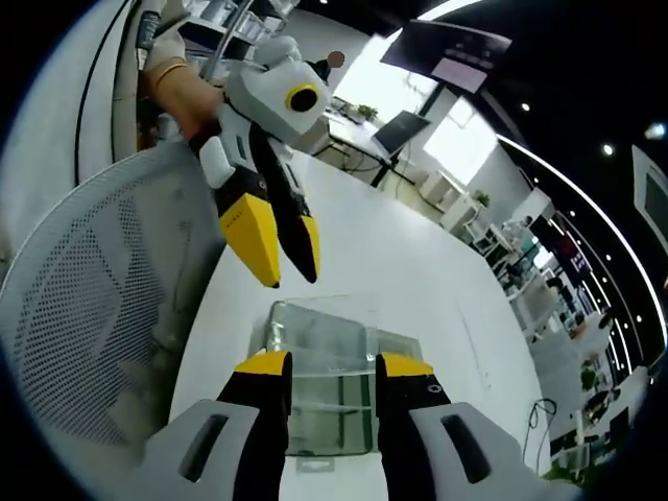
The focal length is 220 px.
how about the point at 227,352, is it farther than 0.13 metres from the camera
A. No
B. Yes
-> B
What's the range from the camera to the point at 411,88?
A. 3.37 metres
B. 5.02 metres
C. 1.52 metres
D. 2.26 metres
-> A
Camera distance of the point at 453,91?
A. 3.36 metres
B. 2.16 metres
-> A
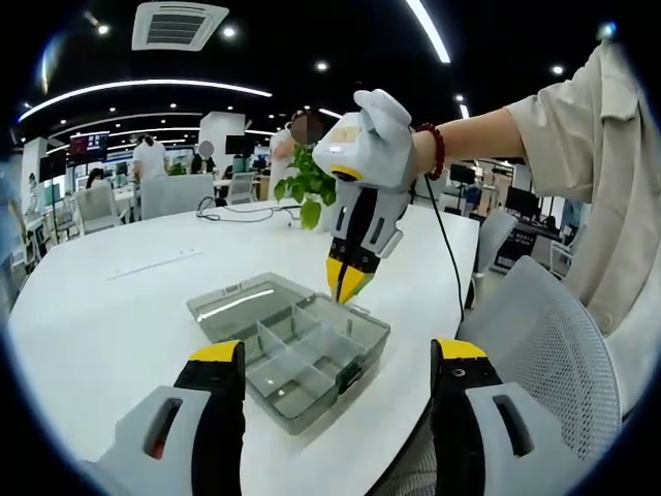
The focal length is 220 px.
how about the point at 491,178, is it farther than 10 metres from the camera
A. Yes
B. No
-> B
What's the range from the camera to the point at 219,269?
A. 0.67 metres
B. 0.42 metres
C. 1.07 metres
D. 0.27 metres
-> B
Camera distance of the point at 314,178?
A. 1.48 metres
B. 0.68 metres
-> B
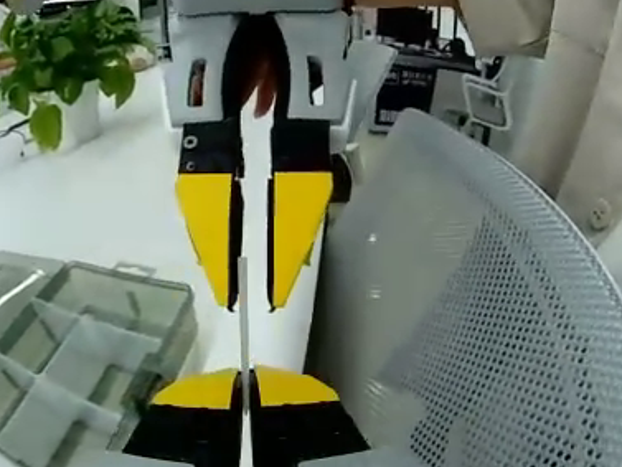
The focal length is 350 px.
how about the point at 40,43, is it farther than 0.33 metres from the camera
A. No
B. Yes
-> B
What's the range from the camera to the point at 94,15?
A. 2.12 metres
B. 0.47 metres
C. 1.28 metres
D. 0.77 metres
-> B
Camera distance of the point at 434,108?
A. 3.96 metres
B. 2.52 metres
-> B
